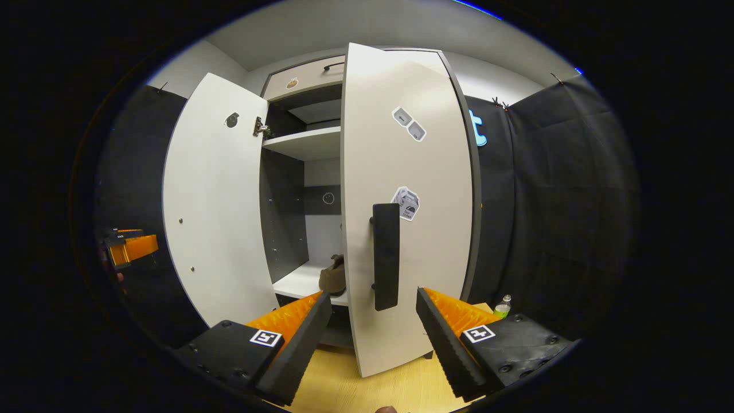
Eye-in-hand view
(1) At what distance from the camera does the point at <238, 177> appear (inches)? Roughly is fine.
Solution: Somewhere near 13 inches.
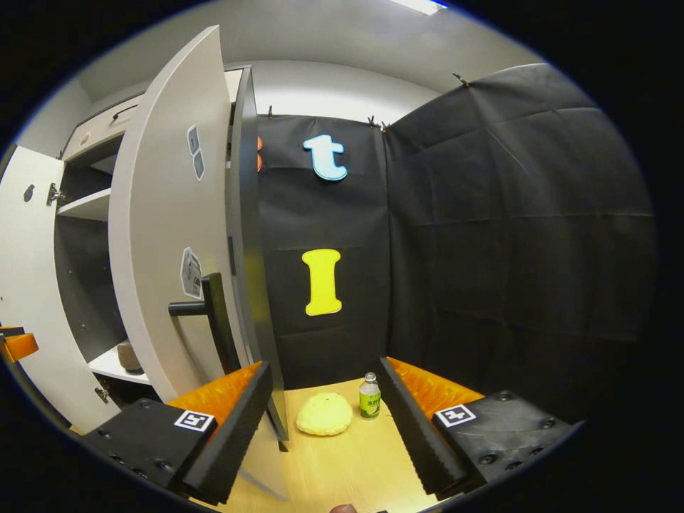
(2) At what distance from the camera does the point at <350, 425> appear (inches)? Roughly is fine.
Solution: Somewhere near 21 inches.
